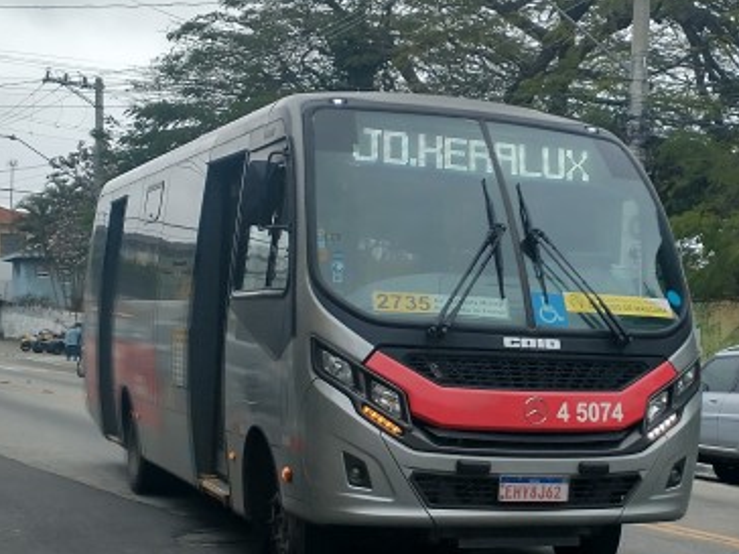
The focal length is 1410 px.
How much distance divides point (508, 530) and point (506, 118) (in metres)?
2.60

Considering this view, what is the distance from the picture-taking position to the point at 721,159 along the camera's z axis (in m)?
33.6

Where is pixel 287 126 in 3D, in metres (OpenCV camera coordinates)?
(-0.49, -0.90, 8.55)

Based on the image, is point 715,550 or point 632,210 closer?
point 632,210

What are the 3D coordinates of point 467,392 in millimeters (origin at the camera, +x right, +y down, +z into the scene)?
(532, 626, 7588)

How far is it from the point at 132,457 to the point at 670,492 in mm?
6508

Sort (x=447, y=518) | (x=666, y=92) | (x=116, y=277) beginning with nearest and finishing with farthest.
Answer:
(x=447, y=518) → (x=116, y=277) → (x=666, y=92)

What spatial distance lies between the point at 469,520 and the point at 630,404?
1.18 meters

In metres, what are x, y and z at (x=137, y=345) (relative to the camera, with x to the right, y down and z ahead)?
(-2.06, 0.62, 12.68)

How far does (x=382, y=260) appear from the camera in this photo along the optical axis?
26.2 feet

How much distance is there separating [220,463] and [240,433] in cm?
92

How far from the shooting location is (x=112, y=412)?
1430 centimetres

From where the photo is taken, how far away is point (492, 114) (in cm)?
876

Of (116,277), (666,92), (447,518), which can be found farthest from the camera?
(666,92)

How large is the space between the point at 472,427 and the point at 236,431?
2329mm

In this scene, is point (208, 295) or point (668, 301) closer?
point (668, 301)

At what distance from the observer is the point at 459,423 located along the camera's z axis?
754 cm

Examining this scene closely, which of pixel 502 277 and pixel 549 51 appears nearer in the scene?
pixel 502 277

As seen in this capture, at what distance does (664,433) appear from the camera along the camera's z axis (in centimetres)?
812

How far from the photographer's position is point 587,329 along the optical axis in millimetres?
7992

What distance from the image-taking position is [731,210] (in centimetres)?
3218

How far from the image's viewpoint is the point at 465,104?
8909 mm

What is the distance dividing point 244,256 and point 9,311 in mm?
67391
